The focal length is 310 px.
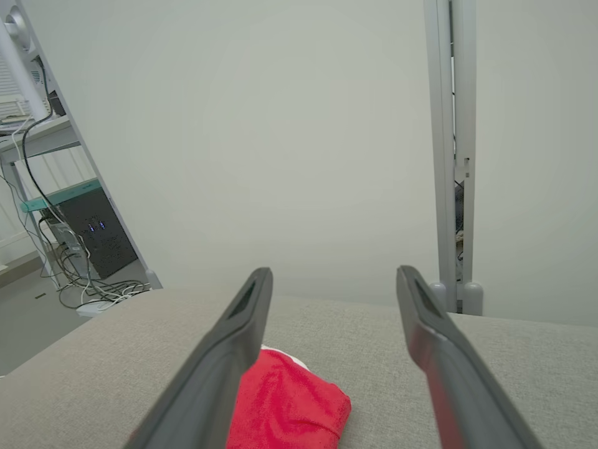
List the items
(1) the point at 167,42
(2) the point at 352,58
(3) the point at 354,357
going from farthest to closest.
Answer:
1. (1) the point at 167,42
2. (2) the point at 352,58
3. (3) the point at 354,357

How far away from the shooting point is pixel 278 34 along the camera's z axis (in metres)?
0.576

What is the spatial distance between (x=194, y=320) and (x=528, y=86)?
0.641m

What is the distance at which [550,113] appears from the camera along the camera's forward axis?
1.410 feet

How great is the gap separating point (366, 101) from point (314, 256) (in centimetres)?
38.4

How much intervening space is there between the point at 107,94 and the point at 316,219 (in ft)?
2.112

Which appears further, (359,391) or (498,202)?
(498,202)

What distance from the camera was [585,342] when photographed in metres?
0.292

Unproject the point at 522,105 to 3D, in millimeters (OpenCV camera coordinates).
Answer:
(352, -188, 444)

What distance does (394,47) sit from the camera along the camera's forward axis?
0.496 m

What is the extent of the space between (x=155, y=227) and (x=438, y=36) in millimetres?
914

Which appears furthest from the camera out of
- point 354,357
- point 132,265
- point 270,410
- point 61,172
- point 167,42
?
point 61,172

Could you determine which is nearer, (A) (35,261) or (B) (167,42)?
(B) (167,42)

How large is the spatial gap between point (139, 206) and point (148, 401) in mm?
750

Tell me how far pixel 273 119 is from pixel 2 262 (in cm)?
195.7

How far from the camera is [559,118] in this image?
1.400 ft

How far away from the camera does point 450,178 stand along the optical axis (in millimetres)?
547

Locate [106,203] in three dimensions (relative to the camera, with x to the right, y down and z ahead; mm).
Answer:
(-884, -96, 1478)

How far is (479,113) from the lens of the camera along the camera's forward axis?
480 mm

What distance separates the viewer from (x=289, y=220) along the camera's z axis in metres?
0.754

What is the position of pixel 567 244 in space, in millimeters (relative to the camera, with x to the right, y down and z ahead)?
(480, 36, 496)

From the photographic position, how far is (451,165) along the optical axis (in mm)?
537

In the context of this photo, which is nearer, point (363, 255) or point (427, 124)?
point (427, 124)
